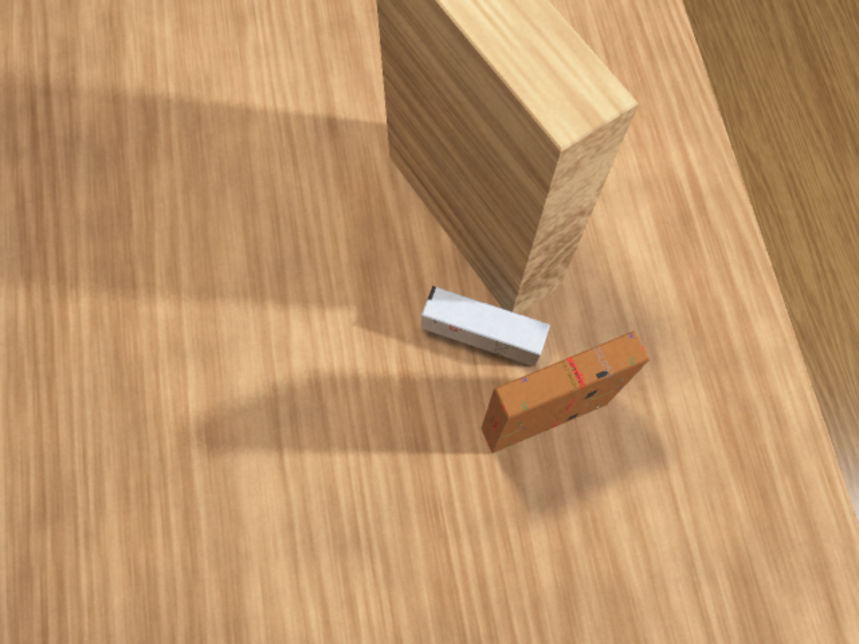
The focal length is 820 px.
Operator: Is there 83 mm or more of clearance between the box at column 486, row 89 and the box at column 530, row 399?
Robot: no
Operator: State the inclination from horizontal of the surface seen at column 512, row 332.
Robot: 0°
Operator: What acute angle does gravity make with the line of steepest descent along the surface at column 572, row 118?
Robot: 90°
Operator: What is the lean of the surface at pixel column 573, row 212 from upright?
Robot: 0°
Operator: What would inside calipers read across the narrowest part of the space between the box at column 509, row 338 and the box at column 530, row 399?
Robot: 20 mm
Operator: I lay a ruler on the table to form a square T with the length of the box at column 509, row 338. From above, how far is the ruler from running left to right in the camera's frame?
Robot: 71°
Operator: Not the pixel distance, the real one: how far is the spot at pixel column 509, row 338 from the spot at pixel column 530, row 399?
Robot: 84 mm
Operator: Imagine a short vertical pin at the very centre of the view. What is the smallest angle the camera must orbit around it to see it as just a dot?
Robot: 18°
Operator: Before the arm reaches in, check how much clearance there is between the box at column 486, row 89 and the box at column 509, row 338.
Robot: 4 mm
